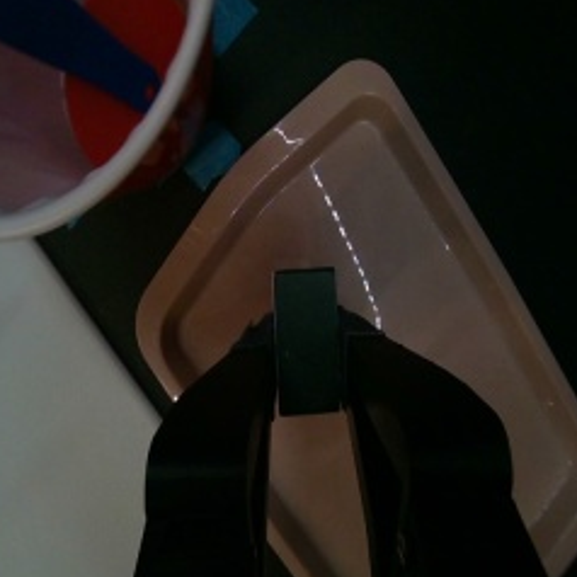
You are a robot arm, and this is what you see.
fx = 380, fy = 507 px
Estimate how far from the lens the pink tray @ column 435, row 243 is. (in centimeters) It's about 18.0 centimeters away.
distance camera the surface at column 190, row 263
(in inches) The camera is 6.7 inches from the surface at column 190, row 263.
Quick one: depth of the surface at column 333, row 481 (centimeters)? 18.7 centimeters from the camera.
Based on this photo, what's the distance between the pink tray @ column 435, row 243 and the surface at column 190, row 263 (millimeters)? I get 114 millimeters.
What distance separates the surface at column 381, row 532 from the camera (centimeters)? The surface at column 381, row 532 sits about 10.1 centimeters away.
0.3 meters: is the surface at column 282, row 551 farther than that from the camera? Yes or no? no
